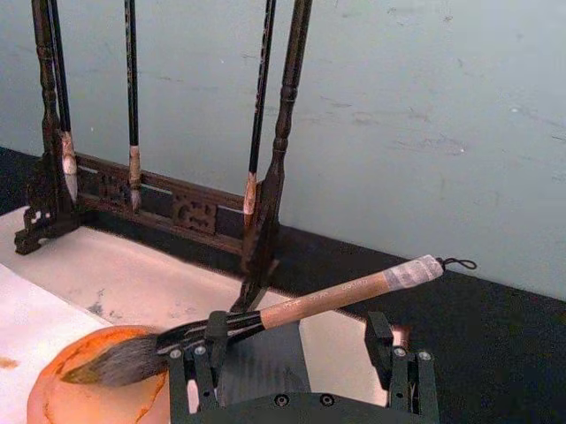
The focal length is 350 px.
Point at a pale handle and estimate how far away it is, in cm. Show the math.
Location: (413, 273)
Opposite edges: (262, 322), (440, 264)
Apparent span = sqrt((440 - 262)^2 + (322 - 264)^2) = 187 px
Physical span ≈ 11.4 cm
Depth = focal length * physical span / apparent span = 350 * 11.4 / 187 = 21.3 cm
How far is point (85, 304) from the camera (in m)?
0.32
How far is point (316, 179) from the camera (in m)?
0.47
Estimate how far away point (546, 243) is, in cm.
40.8
